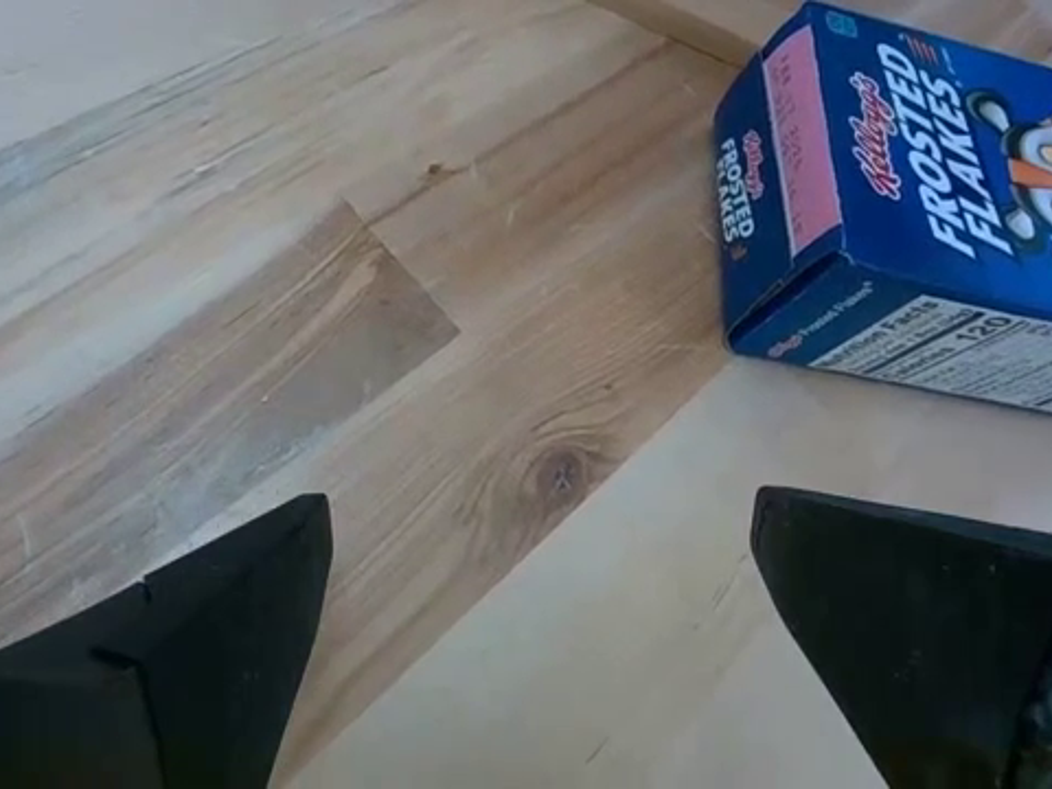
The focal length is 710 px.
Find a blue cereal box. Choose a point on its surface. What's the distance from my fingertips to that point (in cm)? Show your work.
Where the fingertips would meet: pixel (541, 525), depth ≈ 11.0 cm
Blue cereal box: pixel (943, 176), depth ≈ 14.9 cm
Forward = object depth - fingertip depth = 14.9 - 11.0 = 3.9 cm
Right of the fingertips ≈ 8.9 cm
Down from the fingertips ≈ -6.7 cm
Straight-line distance = √(forward² + right² + down²) = √(3.9² + 8.9² + (-6.7)²) = 11.8 cm
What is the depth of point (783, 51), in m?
0.16
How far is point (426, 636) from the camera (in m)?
0.13
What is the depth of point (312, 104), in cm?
16.9
